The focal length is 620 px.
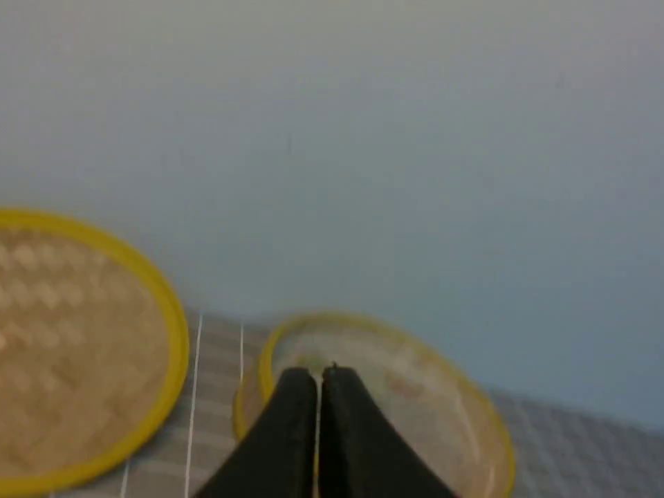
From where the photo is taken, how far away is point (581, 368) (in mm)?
840

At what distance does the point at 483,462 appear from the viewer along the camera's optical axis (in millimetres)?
609

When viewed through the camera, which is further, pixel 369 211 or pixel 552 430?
pixel 552 430

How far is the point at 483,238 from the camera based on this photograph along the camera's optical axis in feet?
2.267

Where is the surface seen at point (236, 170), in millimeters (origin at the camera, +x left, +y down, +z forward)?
(93, -76, 605)

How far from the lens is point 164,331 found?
531 mm

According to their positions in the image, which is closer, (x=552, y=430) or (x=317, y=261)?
(x=317, y=261)

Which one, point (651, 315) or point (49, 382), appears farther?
point (651, 315)

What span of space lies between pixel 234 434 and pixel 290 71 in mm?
326

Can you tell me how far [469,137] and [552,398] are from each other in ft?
1.425

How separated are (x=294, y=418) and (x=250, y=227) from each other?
55.7 centimetres

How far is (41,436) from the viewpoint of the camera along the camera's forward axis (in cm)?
43.9

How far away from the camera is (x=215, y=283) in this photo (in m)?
0.674

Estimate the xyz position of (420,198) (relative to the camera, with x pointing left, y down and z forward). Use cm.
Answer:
(-9.2, -5.3, 65.0)

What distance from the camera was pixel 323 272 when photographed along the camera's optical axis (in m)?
0.687

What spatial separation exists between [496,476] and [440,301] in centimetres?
21.6

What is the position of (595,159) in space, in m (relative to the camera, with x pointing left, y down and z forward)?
(-0.269, -0.092, 0.653)

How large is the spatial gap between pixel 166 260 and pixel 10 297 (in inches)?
7.12

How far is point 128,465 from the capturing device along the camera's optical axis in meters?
0.470

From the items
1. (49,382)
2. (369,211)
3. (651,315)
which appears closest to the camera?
(49,382)

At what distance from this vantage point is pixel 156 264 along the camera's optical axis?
2.129 ft

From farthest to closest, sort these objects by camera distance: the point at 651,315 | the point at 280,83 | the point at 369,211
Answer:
the point at 651,315 → the point at 369,211 → the point at 280,83

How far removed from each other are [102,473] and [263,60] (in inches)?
14.30
